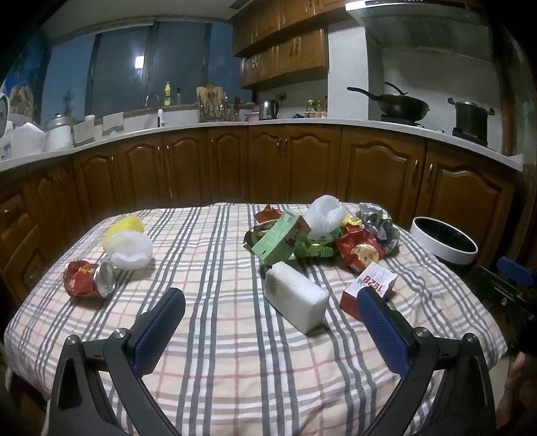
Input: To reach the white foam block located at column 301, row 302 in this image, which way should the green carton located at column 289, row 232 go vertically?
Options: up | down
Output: down
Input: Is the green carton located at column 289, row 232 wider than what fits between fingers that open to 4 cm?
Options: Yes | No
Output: Yes
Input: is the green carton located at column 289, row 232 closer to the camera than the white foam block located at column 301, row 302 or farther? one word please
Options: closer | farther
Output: farther
